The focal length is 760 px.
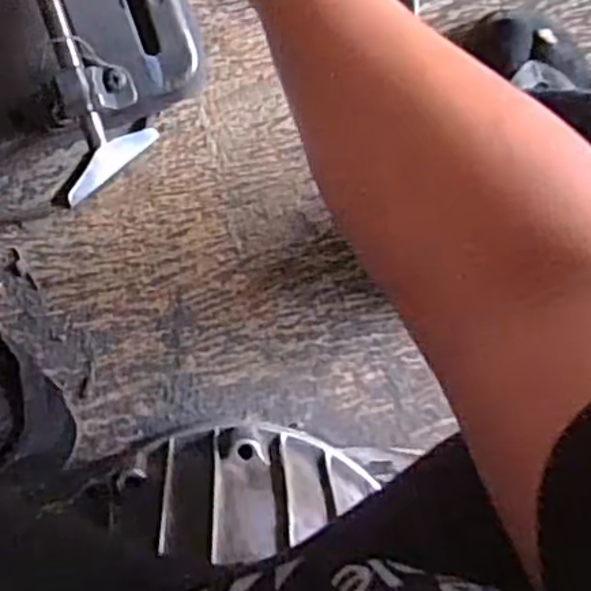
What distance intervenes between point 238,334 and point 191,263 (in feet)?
0.24

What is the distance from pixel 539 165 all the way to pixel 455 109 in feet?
0.12

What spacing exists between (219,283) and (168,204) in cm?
8.2

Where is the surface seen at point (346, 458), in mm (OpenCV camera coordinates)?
(38, 132, 703)

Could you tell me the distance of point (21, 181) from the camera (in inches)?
24.78

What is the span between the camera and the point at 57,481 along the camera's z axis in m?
0.65

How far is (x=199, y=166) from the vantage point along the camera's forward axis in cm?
64.4

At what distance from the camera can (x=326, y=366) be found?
69.0cm

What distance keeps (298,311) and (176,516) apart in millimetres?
193

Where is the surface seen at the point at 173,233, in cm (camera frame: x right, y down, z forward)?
(-10.6, -5.4, 65.4)

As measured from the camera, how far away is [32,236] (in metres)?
0.64

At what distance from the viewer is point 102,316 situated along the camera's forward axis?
662 millimetres

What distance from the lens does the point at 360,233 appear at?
328 millimetres

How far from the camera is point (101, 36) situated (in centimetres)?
54.6

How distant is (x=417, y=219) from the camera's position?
298 millimetres

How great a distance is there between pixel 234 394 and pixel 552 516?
0.46 meters

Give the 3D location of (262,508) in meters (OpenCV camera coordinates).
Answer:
(-0.029, 0.153, 0.609)
